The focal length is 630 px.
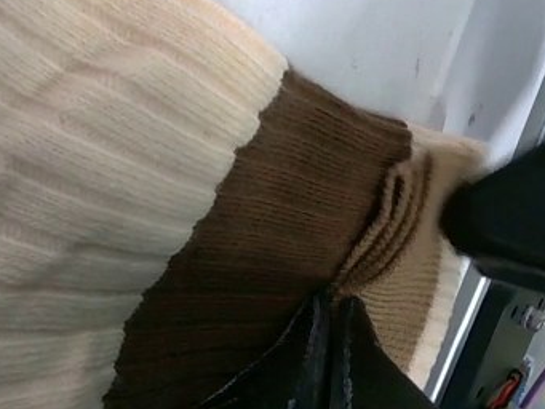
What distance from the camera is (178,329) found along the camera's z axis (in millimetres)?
115

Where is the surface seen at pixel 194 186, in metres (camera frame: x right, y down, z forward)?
(-0.011, -0.003, 0.097)

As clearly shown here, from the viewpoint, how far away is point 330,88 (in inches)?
5.04

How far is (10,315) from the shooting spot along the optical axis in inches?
3.39

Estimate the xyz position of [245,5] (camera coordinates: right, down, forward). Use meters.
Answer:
(-0.004, -0.032, 0.104)

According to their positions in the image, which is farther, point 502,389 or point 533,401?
point 533,401

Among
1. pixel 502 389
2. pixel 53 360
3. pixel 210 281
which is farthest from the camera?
pixel 502 389

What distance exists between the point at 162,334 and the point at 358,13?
0.07 metres

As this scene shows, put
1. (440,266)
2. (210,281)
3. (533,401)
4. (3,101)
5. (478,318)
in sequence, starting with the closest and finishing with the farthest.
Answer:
(3,101)
(210,281)
(440,266)
(478,318)
(533,401)

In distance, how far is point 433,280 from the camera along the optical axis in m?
0.16

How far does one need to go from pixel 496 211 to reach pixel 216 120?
0.08m

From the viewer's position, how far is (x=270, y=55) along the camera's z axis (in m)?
0.10

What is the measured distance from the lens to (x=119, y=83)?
0.270 feet

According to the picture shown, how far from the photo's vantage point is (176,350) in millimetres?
117

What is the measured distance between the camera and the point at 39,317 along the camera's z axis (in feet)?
0.29

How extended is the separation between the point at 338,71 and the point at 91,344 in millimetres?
70

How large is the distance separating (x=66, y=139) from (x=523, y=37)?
0.508 ft

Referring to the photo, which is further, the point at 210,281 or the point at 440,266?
the point at 440,266

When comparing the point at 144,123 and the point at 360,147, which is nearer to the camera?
the point at 144,123

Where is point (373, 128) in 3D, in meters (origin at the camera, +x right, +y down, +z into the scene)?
(0.022, -0.016, 0.135)

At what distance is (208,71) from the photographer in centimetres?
9.1

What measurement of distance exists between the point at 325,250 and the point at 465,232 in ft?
0.12
